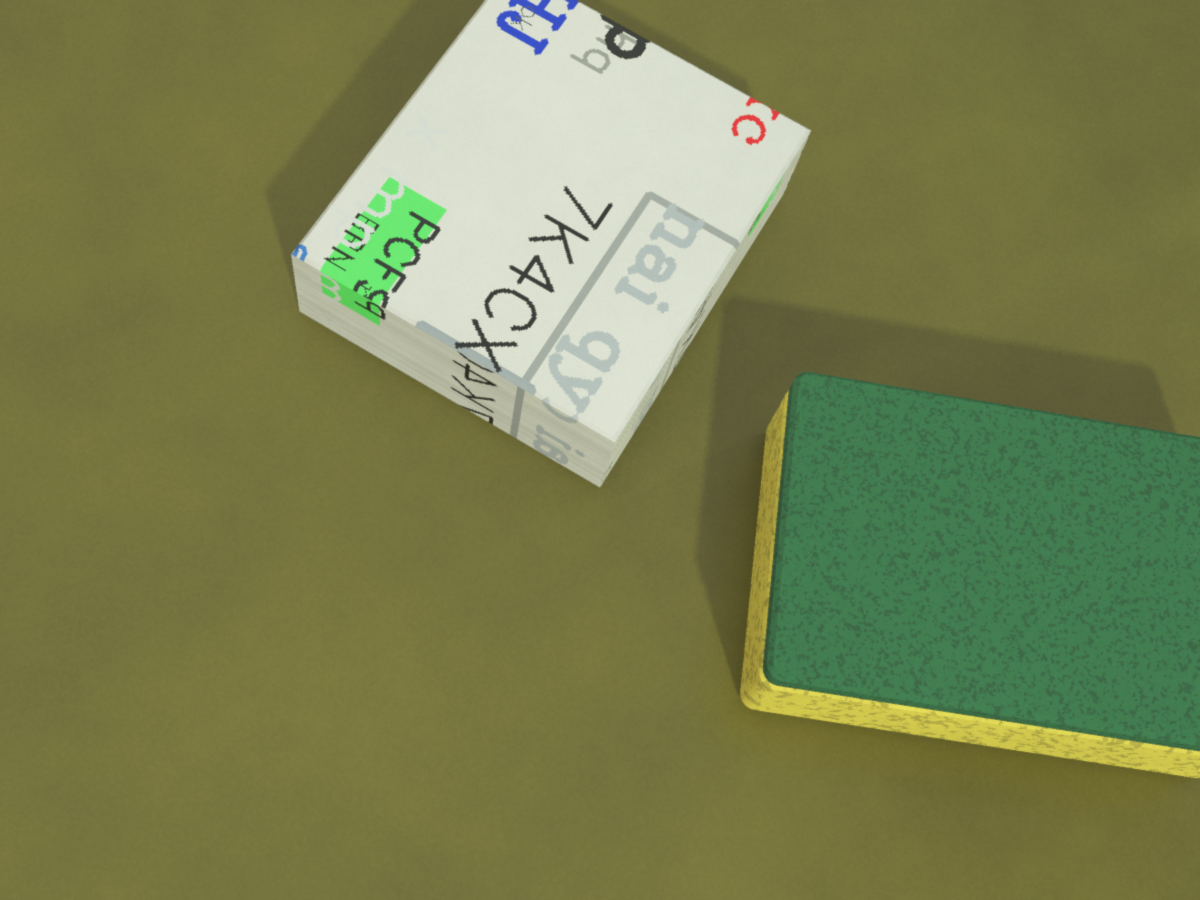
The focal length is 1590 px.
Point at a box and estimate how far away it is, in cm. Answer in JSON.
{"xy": [548, 225], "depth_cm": 32.1}
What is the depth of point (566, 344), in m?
0.312
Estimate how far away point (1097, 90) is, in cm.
38.1
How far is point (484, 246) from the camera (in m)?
0.317
